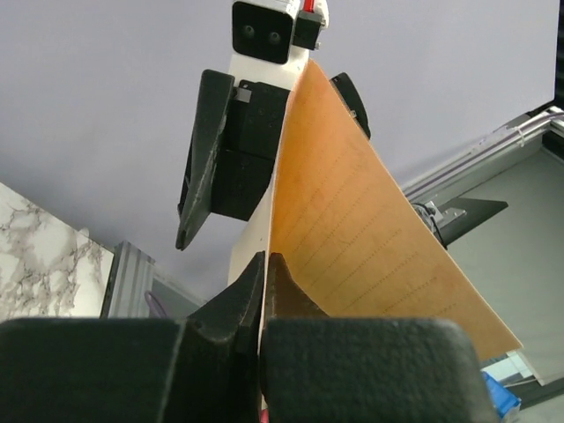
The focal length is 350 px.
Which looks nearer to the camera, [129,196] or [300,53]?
[300,53]

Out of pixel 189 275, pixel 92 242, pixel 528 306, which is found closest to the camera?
pixel 92 242

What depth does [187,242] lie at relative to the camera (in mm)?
199

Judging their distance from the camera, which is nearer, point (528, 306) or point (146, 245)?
point (146, 245)

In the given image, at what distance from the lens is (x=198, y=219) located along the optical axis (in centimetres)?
21.8

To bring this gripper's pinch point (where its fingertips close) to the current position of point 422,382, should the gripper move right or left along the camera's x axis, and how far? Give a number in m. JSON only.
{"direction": "right", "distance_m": 0.019}

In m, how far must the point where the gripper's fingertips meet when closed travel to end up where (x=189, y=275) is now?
0.759

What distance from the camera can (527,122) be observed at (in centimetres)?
74.2

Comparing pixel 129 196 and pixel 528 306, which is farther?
pixel 528 306

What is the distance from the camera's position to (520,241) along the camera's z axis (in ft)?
8.395

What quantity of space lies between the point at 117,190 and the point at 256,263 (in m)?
0.628

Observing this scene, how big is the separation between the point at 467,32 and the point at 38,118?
728mm

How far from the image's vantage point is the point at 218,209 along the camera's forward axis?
0.264 m

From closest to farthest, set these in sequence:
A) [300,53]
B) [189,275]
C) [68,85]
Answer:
[300,53] < [68,85] < [189,275]

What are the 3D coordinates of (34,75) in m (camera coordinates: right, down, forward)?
(-0.373, -0.209, 0.509)

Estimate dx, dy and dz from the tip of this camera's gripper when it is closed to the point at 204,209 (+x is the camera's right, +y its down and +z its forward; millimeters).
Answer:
(-47, -23, 78)

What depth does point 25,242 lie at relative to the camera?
550 mm

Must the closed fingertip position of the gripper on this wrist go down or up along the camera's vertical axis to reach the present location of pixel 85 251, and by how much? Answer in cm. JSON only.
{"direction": "down", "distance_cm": 4.9}

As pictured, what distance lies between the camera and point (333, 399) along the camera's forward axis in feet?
0.096

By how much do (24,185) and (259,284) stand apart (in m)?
0.693

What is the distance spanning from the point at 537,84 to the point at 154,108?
73.8 cm

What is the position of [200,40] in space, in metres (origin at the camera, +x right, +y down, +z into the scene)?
(-0.128, -0.266, 0.521)

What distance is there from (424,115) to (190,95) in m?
0.450

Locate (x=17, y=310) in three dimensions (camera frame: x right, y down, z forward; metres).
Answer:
(-0.378, 0.134, 0.482)

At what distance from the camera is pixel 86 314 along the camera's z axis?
1.906 ft

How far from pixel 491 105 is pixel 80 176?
816 mm

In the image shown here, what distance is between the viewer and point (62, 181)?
628mm
